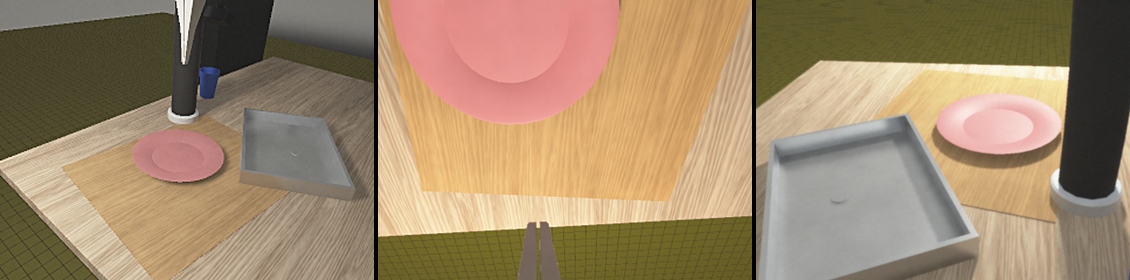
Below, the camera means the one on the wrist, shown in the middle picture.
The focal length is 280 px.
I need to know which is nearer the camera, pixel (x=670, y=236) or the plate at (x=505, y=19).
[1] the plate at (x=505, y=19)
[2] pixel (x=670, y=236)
1
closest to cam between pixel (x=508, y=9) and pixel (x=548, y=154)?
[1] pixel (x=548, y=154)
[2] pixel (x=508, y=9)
2
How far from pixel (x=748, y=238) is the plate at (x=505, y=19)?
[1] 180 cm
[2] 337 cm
1
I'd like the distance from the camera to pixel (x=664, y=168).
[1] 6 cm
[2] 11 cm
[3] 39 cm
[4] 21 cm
3
